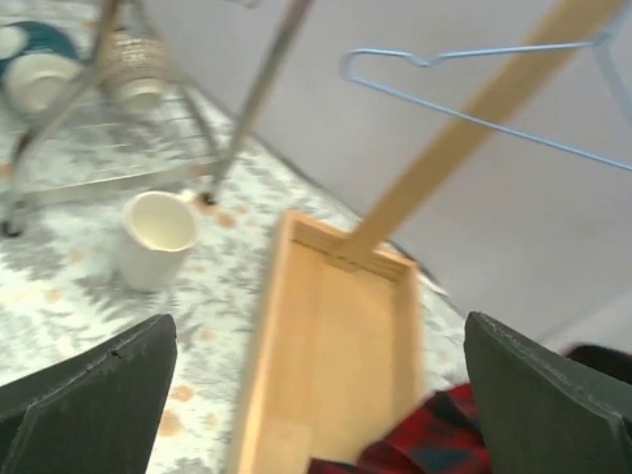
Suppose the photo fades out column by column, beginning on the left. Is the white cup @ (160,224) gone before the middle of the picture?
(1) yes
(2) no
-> (1) yes
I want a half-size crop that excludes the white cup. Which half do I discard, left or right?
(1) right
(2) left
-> (2) left
